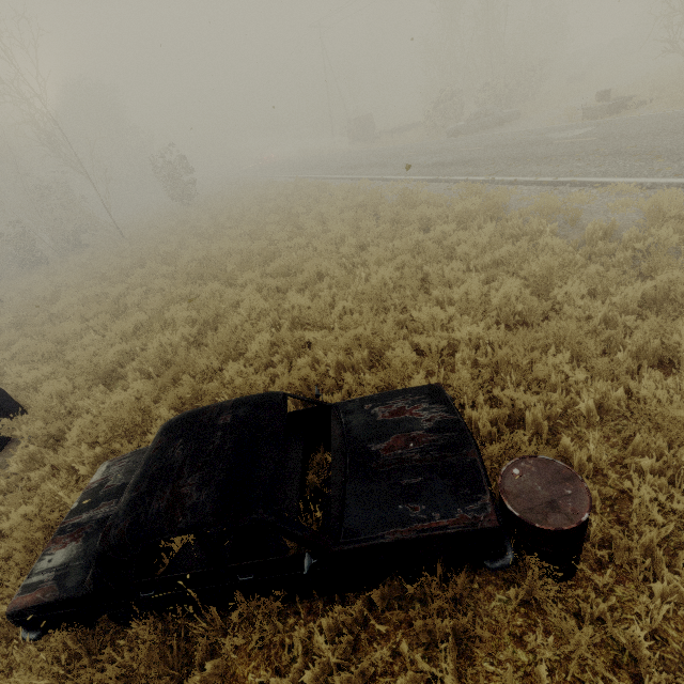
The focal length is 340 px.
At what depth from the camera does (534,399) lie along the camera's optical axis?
3.72m

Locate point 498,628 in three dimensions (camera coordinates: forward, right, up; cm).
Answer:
(259, 118, -217)

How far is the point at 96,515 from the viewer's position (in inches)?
134

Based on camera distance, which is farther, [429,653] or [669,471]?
[669,471]

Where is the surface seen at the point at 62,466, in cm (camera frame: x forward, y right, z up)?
(516, -422, -188)

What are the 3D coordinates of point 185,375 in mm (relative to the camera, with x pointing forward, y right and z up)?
(5676, -2598, -559)

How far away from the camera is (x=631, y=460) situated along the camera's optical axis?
10.0ft

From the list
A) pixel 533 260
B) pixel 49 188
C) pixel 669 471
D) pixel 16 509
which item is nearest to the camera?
pixel 669 471

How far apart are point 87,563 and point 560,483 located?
3.94 m

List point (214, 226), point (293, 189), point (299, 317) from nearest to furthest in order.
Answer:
point (299, 317)
point (214, 226)
point (293, 189)

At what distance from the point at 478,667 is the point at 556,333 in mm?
3629

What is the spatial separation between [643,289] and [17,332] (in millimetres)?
16525

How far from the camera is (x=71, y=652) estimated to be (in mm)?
2957

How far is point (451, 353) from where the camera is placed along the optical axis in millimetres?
5316

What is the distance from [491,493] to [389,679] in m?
1.55

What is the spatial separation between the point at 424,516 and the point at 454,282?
486 cm

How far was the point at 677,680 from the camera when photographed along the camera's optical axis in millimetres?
2027

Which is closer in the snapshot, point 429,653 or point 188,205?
point 429,653

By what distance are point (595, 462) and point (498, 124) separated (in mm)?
24270

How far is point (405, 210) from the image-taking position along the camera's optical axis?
1013 centimetres

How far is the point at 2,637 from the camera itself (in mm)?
3471

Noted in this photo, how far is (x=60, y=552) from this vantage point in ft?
10.5

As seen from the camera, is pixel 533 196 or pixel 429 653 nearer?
pixel 429 653
